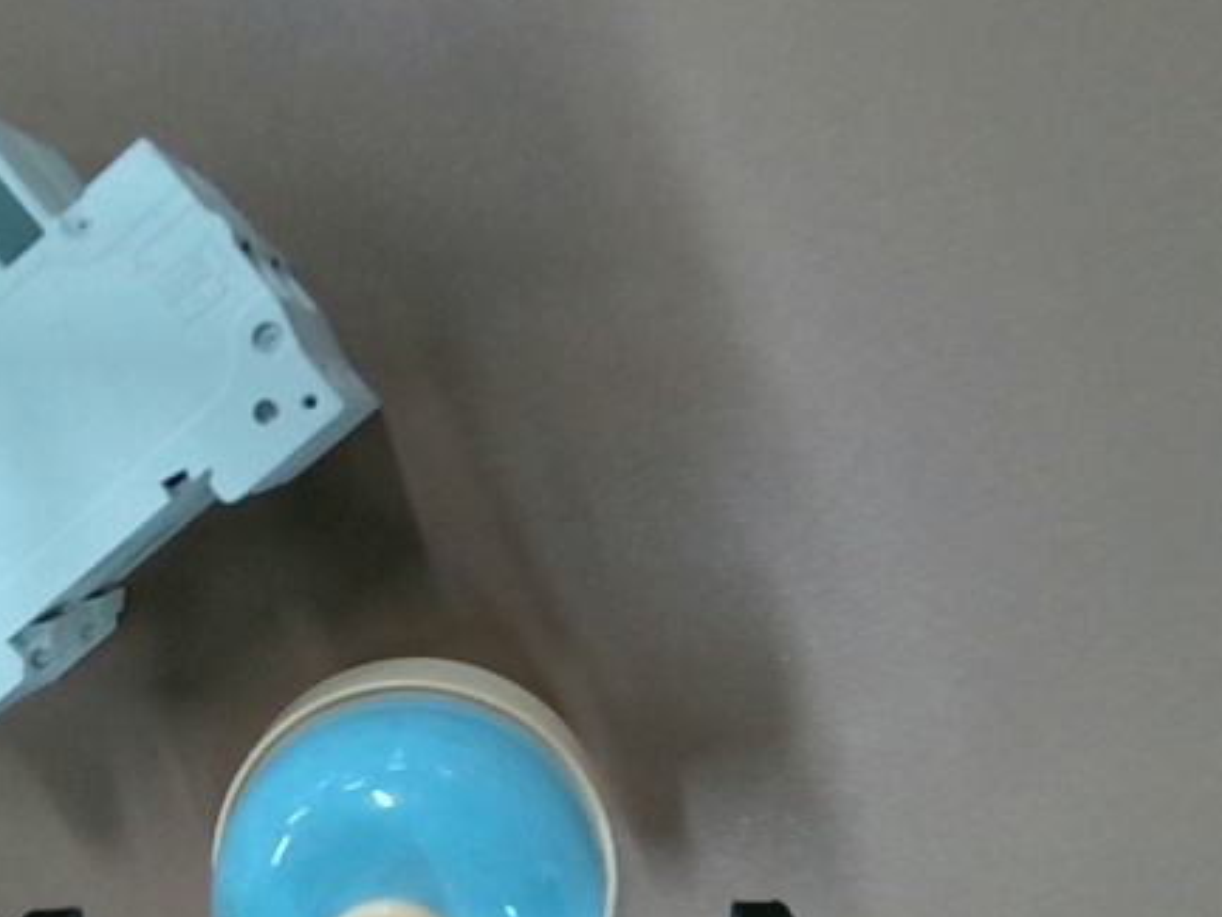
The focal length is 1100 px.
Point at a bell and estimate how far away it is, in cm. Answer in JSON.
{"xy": [413, 878], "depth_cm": 14.4}
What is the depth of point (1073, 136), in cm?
16.5
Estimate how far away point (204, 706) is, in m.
0.181
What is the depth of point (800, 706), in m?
0.176
